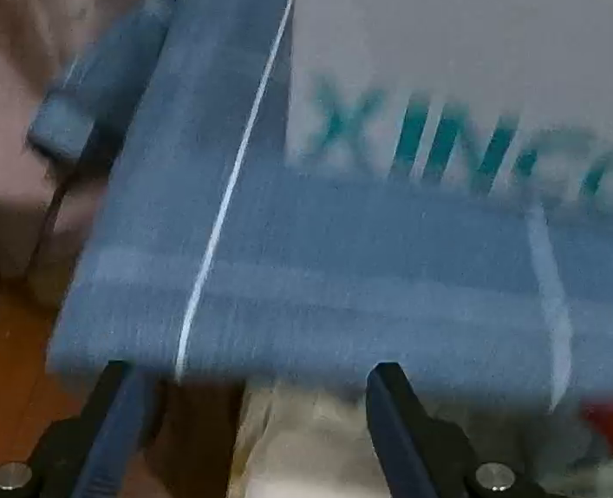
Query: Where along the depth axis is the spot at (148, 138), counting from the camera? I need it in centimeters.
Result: The spot at (148, 138) sits about 22.2 centimeters away.
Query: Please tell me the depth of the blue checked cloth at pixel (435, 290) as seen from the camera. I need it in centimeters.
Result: It's 18.3 centimeters away.
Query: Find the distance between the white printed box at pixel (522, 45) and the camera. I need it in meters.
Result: Around 0.158 meters.
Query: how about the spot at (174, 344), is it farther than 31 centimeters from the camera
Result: No.
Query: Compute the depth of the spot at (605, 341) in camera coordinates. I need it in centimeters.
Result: The depth is 17.4 centimeters.
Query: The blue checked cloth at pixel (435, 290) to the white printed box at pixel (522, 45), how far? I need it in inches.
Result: Estimated: 3.5 inches.
